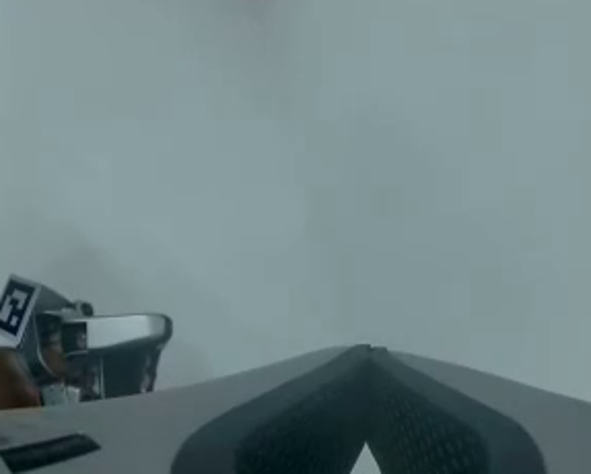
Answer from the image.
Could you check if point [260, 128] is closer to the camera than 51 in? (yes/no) Yes
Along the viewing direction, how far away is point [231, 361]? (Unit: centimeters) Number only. 82.1
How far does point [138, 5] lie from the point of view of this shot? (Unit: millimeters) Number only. 841
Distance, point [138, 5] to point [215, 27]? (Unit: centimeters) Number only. 27.7
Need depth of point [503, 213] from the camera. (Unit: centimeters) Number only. 55.1
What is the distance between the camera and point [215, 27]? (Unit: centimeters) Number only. 99.1
